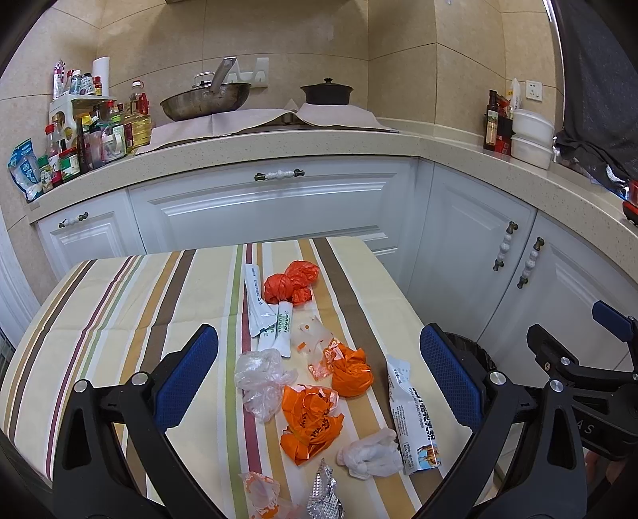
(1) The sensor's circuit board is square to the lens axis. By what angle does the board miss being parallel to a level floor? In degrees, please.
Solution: 57
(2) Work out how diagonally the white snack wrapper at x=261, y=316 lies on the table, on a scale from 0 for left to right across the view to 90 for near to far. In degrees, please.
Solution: 76
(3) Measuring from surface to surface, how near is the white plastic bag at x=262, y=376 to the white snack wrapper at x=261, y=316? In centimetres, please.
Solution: 5.3
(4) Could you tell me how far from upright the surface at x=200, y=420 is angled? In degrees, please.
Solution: 90
